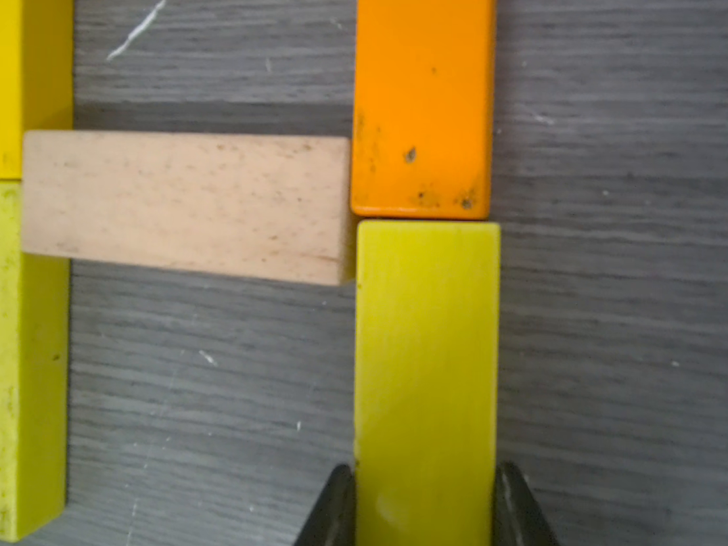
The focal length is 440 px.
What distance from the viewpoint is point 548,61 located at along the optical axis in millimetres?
87

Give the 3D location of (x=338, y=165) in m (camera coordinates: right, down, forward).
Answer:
(-0.005, -0.021, 0.092)

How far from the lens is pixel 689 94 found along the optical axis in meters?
0.078

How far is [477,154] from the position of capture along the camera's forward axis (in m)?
0.081

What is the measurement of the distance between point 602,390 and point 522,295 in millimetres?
25

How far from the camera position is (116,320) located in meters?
0.138

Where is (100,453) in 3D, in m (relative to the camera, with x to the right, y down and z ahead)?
(-0.074, 0.047, 0.144)

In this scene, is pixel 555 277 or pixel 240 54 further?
pixel 240 54

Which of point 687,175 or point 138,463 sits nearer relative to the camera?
point 687,175

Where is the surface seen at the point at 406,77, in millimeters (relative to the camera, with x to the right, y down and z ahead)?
(9, -36, 84)

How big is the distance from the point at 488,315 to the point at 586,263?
0.089ft

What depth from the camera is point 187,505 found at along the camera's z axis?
0.134m

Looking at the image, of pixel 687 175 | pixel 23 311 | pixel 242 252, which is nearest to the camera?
pixel 687 175

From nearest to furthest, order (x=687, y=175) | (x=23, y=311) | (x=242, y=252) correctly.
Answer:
(x=687, y=175) < (x=242, y=252) < (x=23, y=311)

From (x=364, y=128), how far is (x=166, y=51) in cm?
6.9

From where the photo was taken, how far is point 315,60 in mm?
107

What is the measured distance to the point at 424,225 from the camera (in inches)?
3.26

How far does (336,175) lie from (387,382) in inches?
1.58

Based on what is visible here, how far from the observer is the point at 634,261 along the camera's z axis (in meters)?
0.085

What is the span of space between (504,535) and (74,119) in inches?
5.76

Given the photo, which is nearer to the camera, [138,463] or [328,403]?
[328,403]

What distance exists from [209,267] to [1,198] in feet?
0.206

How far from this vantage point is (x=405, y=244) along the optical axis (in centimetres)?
8.4
